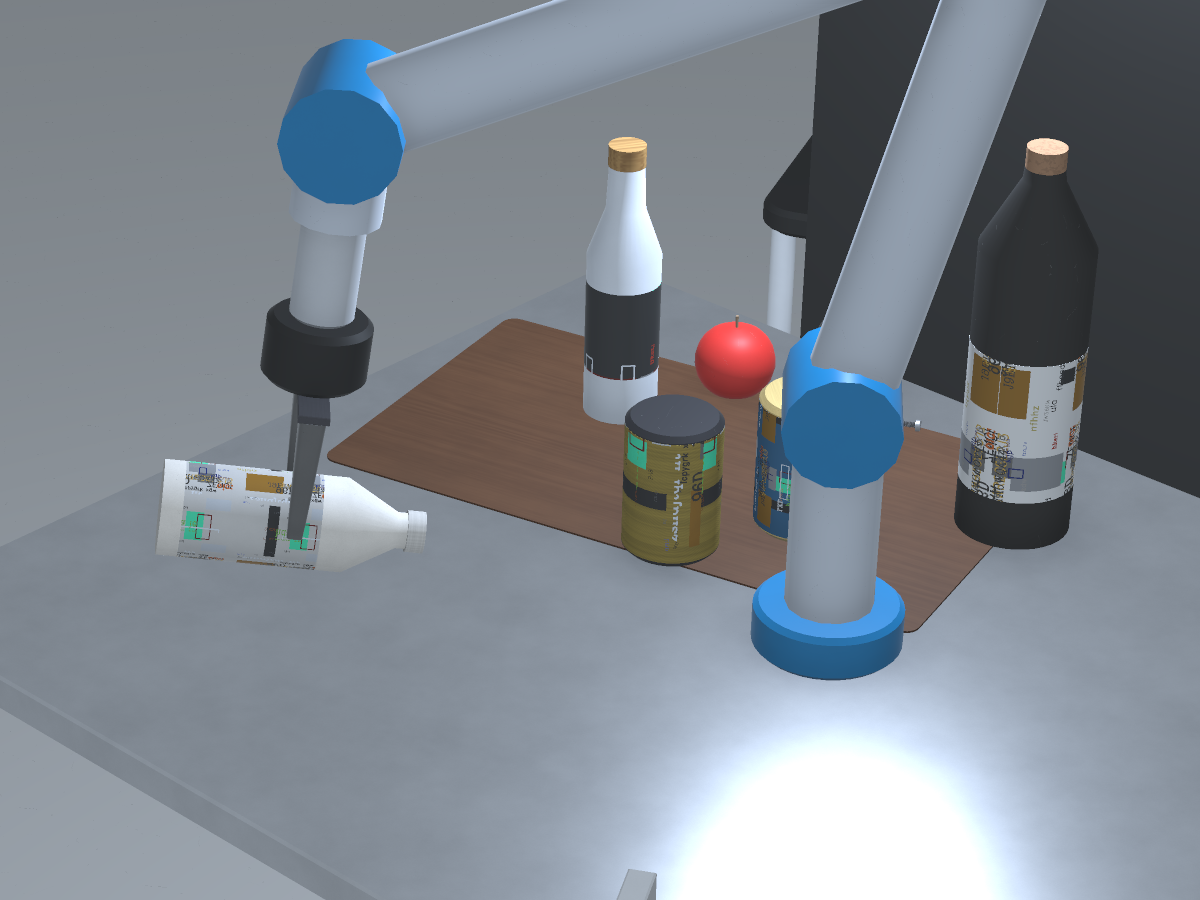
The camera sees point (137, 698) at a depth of 2.26 m.
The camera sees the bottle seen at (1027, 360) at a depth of 2.38 m.
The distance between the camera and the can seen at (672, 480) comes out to 2.39 m.
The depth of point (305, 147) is 2.14 m.
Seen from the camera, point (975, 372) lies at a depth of 2.42 m.
